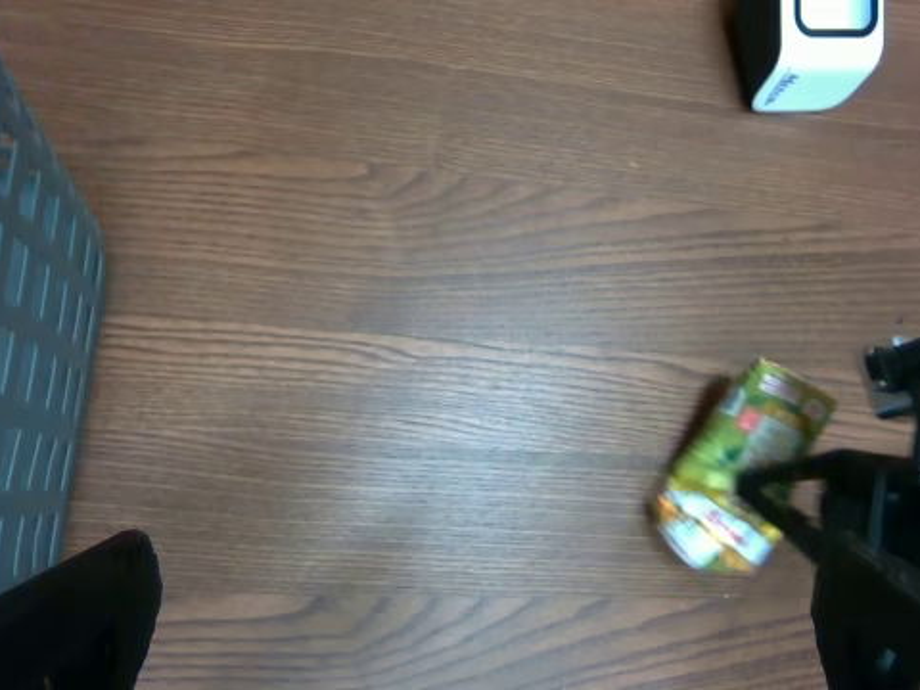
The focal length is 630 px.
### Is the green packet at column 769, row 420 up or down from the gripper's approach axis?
Down

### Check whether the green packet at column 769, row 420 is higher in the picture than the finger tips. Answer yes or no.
Yes

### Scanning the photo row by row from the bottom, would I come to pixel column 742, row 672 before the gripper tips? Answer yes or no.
Yes

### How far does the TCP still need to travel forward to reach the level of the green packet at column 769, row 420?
~26.5 cm

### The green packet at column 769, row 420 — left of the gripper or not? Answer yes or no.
No

